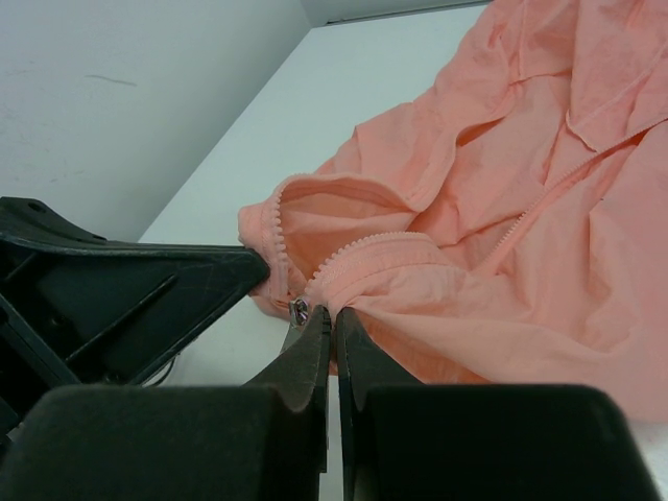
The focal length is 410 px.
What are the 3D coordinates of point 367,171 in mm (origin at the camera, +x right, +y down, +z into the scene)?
(32, -90, 456)

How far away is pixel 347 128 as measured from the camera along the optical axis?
0.58m

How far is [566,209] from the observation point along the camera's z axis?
32.1cm

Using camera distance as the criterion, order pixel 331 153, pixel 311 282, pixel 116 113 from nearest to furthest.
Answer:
pixel 311 282
pixel 331 153
pixel 116 113

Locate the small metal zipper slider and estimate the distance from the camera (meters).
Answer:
[301,309], 0.157 meters

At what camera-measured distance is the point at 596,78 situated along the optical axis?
1.326 ft

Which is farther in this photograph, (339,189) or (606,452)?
(339,189)

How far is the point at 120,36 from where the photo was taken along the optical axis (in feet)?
2.14

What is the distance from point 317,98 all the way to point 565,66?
0.36 metres

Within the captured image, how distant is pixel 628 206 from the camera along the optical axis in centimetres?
29.8

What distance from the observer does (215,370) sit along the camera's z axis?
0.44 metres

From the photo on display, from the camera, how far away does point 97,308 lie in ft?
0.53

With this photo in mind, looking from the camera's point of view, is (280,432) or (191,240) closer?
(280,432)

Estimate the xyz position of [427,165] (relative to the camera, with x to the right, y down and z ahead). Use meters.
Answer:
(0.092, -0.091, 0.426)

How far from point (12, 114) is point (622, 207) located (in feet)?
2.45

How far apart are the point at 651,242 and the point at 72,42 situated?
763mm

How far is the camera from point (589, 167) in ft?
1.17

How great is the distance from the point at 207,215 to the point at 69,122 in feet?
0.87
